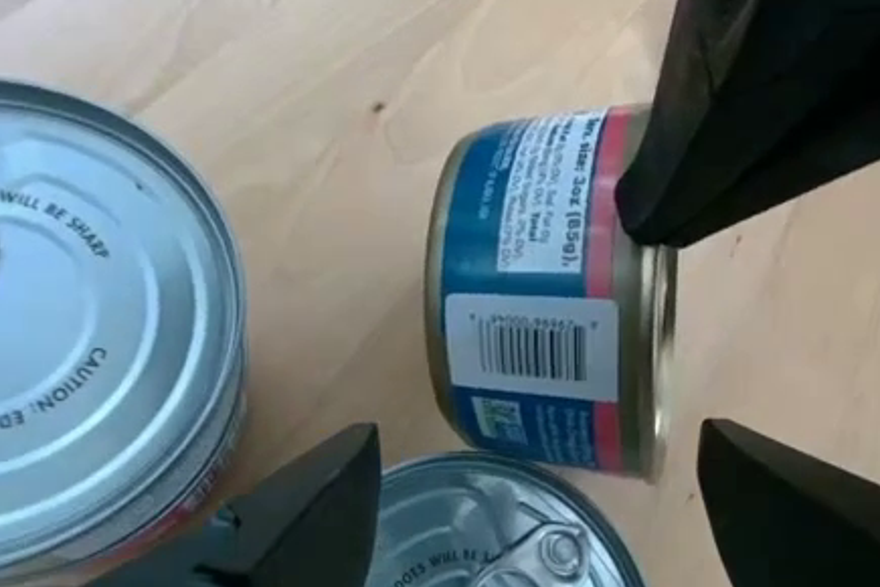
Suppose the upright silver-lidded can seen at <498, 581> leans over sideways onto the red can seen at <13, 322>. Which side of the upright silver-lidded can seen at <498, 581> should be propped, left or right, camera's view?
Left
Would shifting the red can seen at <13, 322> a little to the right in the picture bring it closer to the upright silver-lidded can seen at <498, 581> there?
Yes
